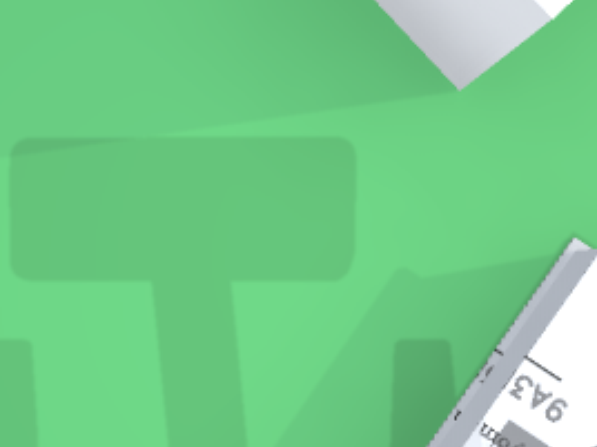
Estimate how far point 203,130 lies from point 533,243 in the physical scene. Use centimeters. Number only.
6.6
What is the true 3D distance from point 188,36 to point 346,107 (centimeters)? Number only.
3.3
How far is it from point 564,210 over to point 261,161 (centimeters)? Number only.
5.8
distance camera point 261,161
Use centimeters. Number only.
20.4
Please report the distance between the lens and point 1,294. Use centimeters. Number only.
19.9
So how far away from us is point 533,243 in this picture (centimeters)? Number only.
20.7
